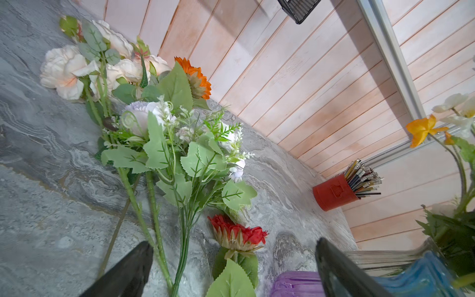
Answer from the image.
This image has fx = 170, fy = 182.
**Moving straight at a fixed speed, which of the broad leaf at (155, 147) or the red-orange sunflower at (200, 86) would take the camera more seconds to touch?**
the red-orange sunflower

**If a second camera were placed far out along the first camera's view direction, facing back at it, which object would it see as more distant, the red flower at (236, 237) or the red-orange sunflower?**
the red flower

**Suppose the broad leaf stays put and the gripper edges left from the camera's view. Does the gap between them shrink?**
yes

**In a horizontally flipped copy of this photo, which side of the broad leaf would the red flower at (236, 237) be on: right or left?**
left

